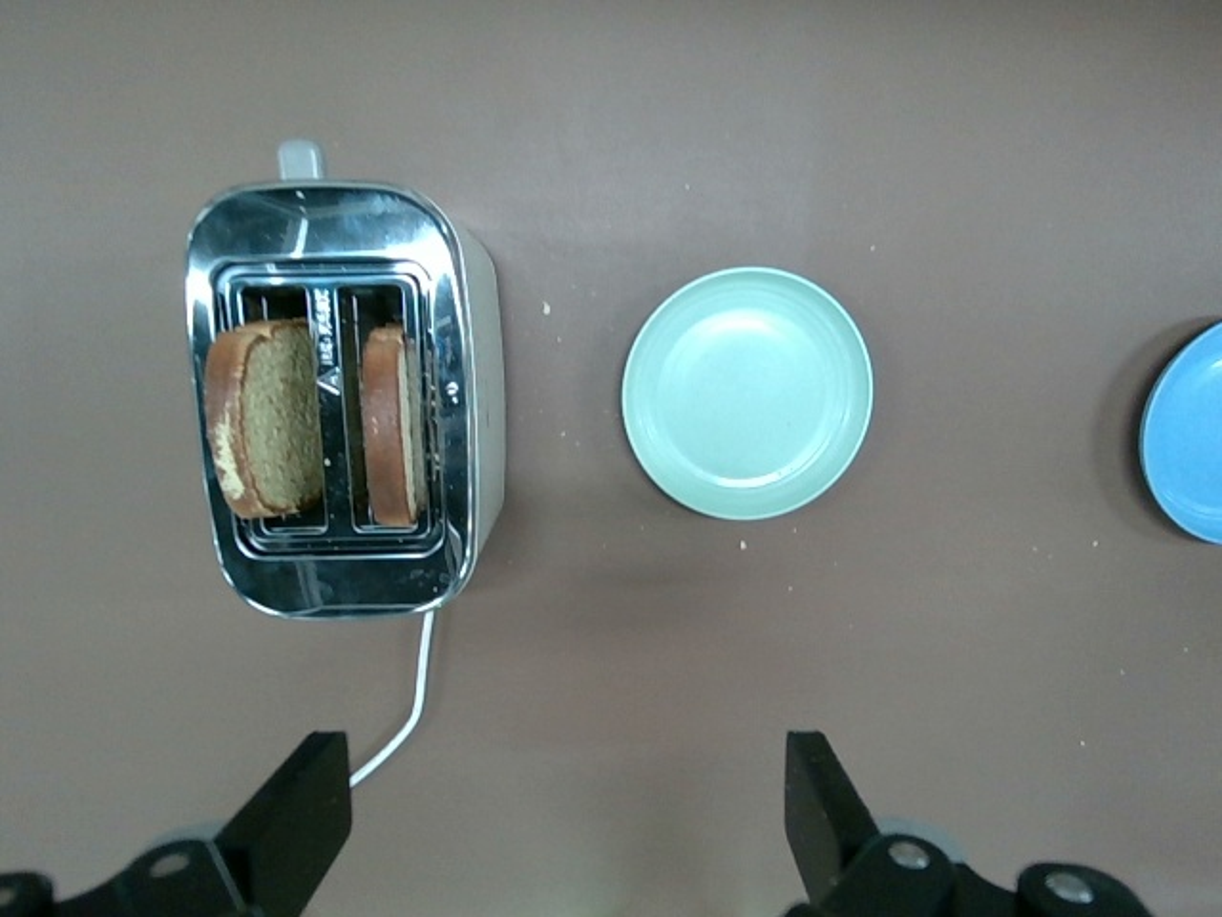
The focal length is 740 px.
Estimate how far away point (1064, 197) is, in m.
0.59
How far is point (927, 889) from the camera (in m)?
0.10
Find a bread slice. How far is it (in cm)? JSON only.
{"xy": [260, 396], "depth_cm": 38.1}
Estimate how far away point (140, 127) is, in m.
0.54
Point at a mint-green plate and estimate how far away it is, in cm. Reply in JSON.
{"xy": [749, 383], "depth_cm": 59.5}
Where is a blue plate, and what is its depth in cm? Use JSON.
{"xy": [1180, 425], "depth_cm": 61.7}
